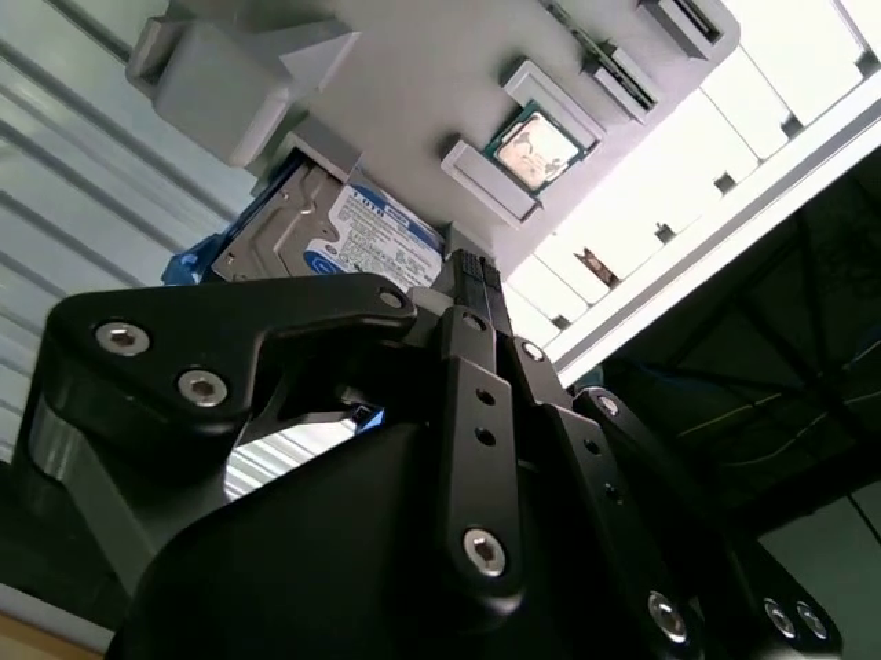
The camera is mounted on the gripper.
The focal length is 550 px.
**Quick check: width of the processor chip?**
3.5 cm

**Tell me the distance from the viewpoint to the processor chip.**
27.3 cm

